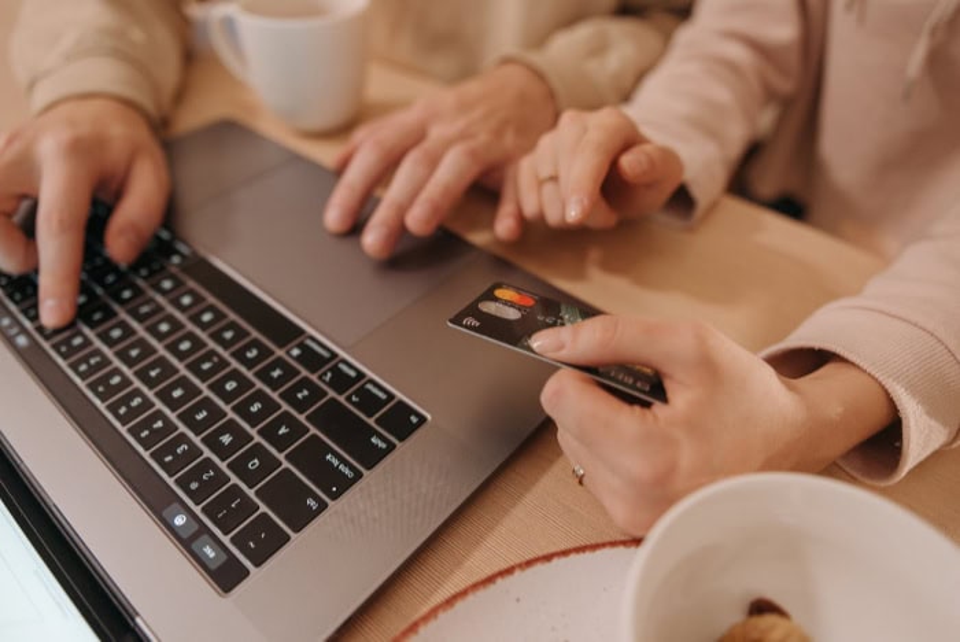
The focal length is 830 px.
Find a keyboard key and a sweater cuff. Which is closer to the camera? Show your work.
Keyboard key: pixel (244, 303), depth ≈ 40.6 cm
Sweater cuff: pixel (96, 85), depth ≈ 50.2 cm
Comparison: 40.6 < 50.2
Closer: keyboard key
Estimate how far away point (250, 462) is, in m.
0.332
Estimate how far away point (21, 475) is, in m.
0.340
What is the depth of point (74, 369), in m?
0.376
